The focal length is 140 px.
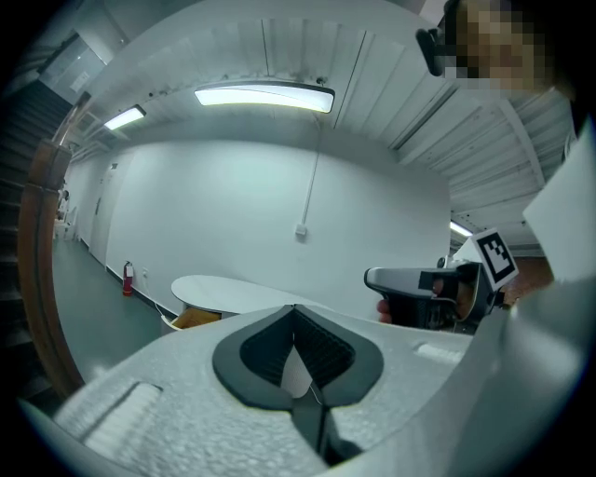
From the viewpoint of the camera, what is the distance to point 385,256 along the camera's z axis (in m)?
1.274

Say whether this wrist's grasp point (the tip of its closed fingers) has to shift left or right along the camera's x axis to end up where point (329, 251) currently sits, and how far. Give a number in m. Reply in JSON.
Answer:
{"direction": "right", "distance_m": 0.286}

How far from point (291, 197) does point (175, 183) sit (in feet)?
4.636

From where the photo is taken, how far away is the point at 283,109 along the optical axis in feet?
4.098

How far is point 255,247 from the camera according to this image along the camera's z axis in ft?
4.135

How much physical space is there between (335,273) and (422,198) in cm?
140.7

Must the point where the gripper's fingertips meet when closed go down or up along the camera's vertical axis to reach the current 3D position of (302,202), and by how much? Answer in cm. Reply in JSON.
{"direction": "up", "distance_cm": 37.2}

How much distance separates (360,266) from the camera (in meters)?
1.262

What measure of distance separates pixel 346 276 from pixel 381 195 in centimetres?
91.5

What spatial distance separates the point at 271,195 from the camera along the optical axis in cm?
129.9

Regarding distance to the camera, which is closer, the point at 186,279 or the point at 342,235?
the point at 186,279

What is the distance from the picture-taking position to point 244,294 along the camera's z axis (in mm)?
933

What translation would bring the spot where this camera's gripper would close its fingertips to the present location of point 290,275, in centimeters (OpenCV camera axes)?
(-7.3, 30.0, 113.6)

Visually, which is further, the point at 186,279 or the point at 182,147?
the point at 182,147

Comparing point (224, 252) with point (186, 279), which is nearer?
point (186, 279)

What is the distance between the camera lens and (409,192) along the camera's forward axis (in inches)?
52.61

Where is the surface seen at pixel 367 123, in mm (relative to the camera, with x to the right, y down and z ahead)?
(760, -1227, 1186)

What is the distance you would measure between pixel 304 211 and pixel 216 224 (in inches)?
34.10

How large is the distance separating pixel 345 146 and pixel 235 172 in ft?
3.993

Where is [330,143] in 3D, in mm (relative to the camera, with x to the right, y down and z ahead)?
(360, -1012, 1353)

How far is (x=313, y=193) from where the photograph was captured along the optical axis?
1.306 metres

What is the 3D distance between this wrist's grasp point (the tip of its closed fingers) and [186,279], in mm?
1124

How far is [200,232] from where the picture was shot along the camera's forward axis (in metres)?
1.266

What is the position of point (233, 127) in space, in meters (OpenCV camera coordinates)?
(-0.773, -1.325, 1.361)

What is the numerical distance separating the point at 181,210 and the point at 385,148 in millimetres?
2465
